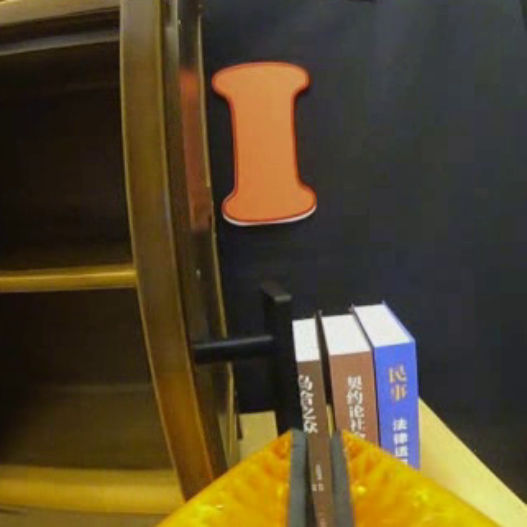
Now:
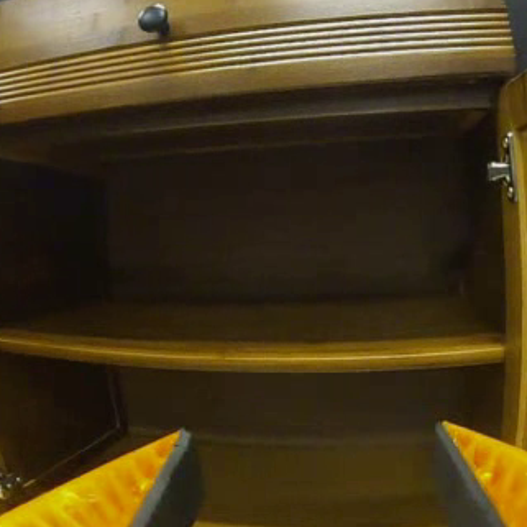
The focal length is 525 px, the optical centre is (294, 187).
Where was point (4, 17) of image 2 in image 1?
out of view
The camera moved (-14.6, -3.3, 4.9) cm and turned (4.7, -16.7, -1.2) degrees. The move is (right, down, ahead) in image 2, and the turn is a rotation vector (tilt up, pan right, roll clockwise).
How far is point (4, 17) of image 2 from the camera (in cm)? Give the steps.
In image 1: out of view, so can't triangulate
Estimated depth ≈ 40.7 cm
